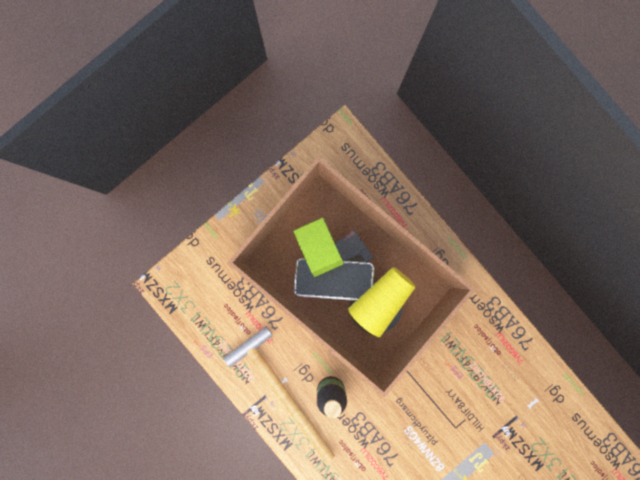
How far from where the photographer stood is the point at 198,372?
2.314 m

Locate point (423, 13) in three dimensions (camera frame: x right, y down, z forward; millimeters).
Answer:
(300, -658, 2350)

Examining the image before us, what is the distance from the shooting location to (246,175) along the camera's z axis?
7.654 feet

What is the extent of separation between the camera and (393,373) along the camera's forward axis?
153.9 centimetres

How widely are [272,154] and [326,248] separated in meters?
0.868

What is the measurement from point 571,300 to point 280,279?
3.344 feet

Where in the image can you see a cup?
[382, 302]

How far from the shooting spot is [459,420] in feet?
5.565

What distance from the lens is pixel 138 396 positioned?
2311mm

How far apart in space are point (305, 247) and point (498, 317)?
0.465 m

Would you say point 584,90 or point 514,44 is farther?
point 514,44

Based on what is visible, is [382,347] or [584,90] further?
[382,347]

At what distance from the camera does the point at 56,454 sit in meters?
2.305

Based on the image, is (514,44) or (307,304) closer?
(514,44)

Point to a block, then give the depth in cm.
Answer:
(318, 247), 152.4 cm

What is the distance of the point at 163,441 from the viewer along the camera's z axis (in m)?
2.307

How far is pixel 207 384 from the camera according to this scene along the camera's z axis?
231.2 cm

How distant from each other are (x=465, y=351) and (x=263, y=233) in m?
0.496

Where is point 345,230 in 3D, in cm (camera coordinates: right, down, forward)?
(5.4, -2.0, 170.6)
